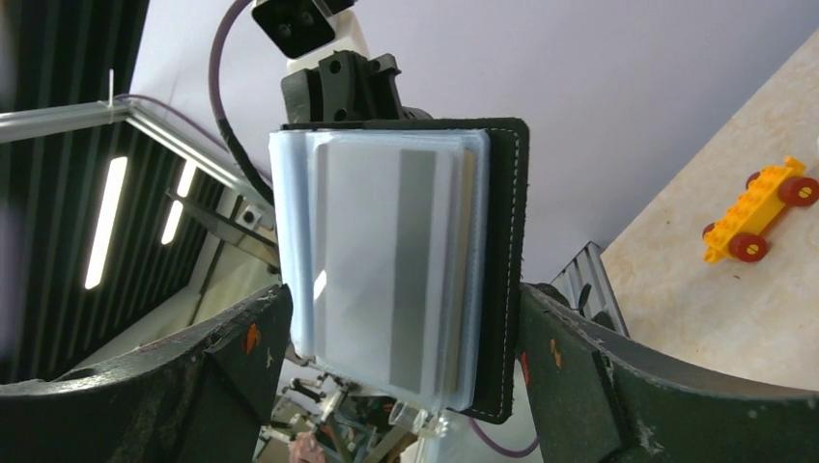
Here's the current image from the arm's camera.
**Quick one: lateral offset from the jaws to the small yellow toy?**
35.0 cm to the right, roughly.

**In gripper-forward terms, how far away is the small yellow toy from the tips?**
The small yellow toy is 19.9 cm ahead.

